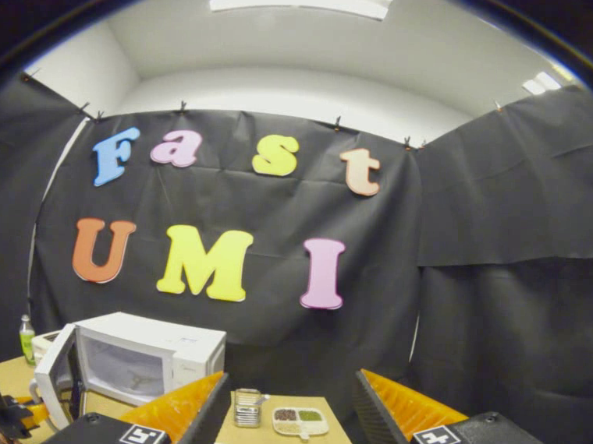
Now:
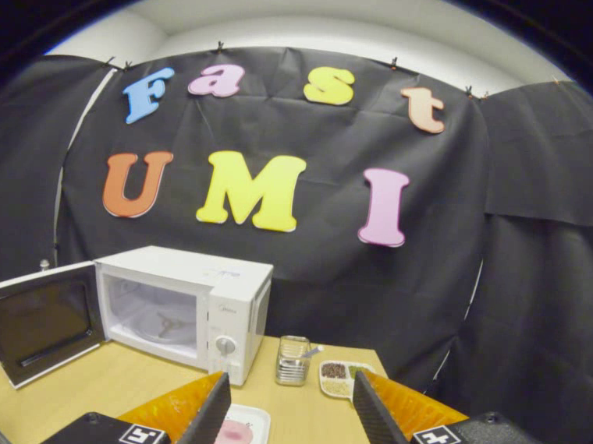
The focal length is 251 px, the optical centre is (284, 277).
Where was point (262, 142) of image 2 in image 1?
[214, 217]
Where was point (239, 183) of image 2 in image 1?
[194, 257]
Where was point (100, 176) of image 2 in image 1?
[70, 238]
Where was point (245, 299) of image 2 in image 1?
[202, 361]
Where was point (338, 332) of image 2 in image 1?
[287, 385]
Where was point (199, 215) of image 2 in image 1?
[159, 285]
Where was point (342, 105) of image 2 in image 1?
[286, 176]
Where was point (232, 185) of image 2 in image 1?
[188, 258]
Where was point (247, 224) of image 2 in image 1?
[202, 295]
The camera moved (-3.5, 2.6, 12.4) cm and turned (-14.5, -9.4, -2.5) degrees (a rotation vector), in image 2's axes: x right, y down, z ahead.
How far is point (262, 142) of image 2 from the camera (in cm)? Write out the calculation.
Match in image 1: (214, 217)
Lens distortion: too large to triangulate
Estimated depth ≈ 76.7 cm
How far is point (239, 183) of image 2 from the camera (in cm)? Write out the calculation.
Match in image 1: (194, 257)
Lens distortion: too large to triangulate
Estimated depth ≈ 80.8 cm
